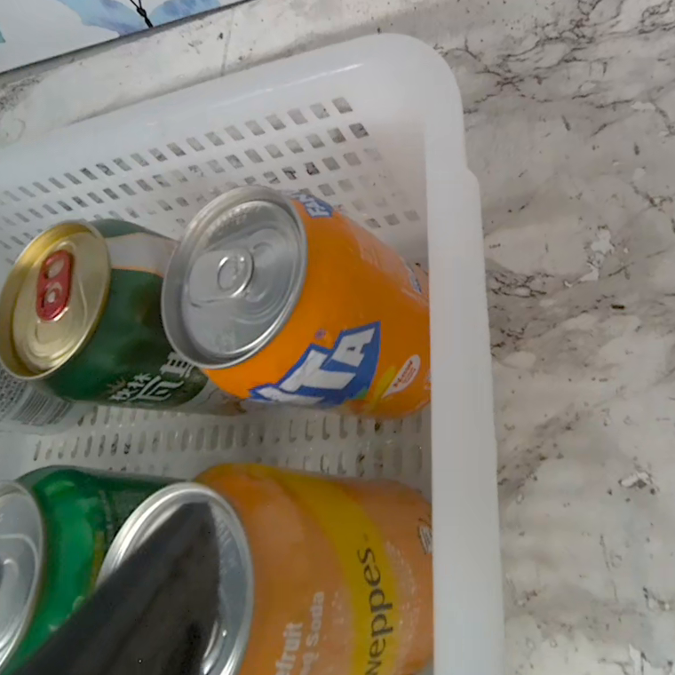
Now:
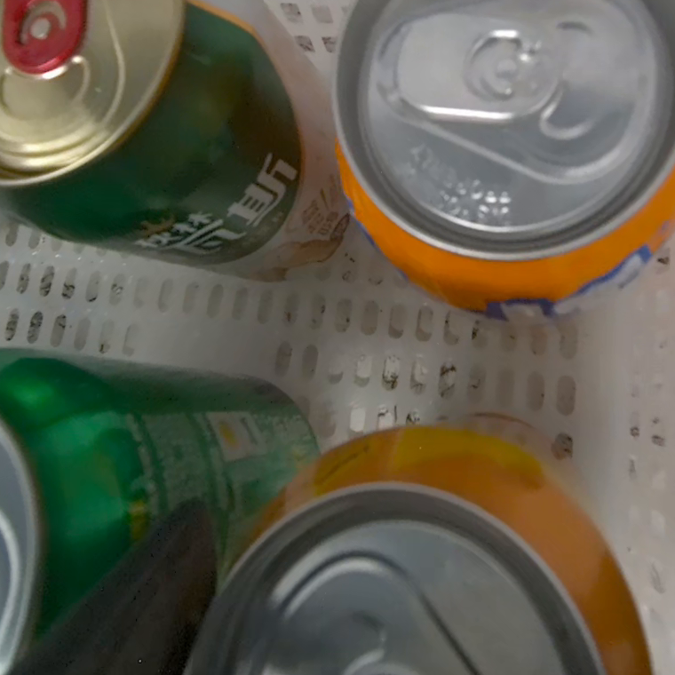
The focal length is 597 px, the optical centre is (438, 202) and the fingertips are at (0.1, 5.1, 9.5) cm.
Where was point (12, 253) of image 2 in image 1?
[94, 430]
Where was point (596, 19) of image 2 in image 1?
[271, 239]
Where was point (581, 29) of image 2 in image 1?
[265, 245]
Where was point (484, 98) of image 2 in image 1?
[222, 290]
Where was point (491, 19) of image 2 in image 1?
[227, 250]
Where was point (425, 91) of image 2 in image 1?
[200, 292]
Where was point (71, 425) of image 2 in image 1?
[77, 501]
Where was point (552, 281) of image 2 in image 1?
[266, 371]
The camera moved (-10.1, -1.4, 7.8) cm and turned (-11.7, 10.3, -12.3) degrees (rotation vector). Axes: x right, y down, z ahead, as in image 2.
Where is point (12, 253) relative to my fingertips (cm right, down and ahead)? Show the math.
Match in image 1: (94, 430)
Lens distortion: small
With the camera's turn undone = (94, 430) rotated by (11.7, -10.3, 12.3) degrees = (-79, 225)
Shift in x = -79 − 12 = -91 px
Pixels from centre = -79 − 438 = -517 px
Depth = (focal length × move right − pixels from centre × move ahead) / shift = (597 × (-10.1) − (-517) × 7.8) / (-91) = (-6029.7 − (-4032.6)) / (-91) = -1997.1 / (-91) = 21.9 cm
Right of the camera = (x − centre x) × depth / focal length = (12 − 438) × 21.9 / 597 = -15.6 cm
Down from the camera = (y − centre y) × depth / focal length = (253 − 202) × 21.9 / 597 = 1.9 cm
Offset = (right, down, depth) − fingertips = (-15.6, 1.9, 21.9) − (0.1, 5.1, 9.5) = (-15.7, -3.2, 12.4) cm
Between the fingers? no
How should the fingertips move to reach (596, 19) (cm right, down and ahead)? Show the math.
Match in image 1: (271, 239)
Lens distortion: small
With the camera's turn undone = (271, 239) rotated by (11.7, -10.3, 12.3) degrees = (154, 63)
Shift in x = 154 − 596 = -442 px
Pixels from centre = 154 − 438 = -284 px
Depth = (focal length × move right − pixels from centre × move ahead) / shift = (597 × (-10.1) − (-284) × 7.8) / (-442) = (-6029.7 − (-2215.2)) / (-442) = -3814.5 / (-442) = 8.6 cm
Right of the camera = (x − centre x) × depth / focal length = (596 − 438) × 8.6 / 597 = 2.3 cm
Down from the camera = (y − centre y) × depth / focal length = (19 − 202) × 8.6 / 597 = -2.6 cm
Offset = (right, down, depth) − fingertips = (2.3, -2.6, 8.6) − (0.1, 5.1, 9.5) = (2.2, -7.7, -0.9) cm
Between the fingers? no
